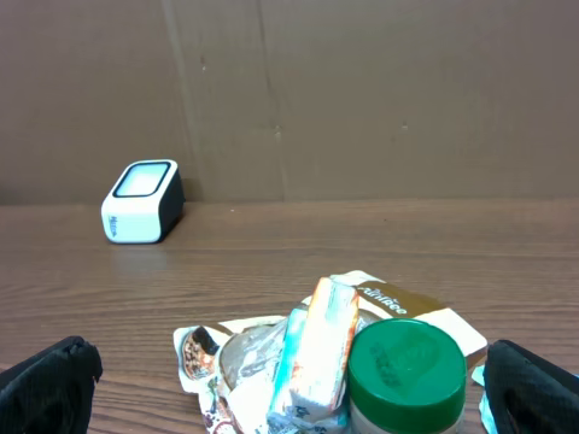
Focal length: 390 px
Toward the green lid near (407, 371): must the white barcode scanner near (141, 206) shift left or right in the frame?
Answer: Right
Is the gripper opening of 20 cm too narrow to fit around the white barcode scanner near (141, 206)?
Answer: Nope
In the image, going from the white barcode scanner near (141, 206) to the green lid near (407, 371), is the direction up or down?
Answer: Down
If a person carried the white barcode scanner near (141, 206) to the green lid near (407, 371), would they be moving it farther from the camera or closer to the camera?
Answer: Closer
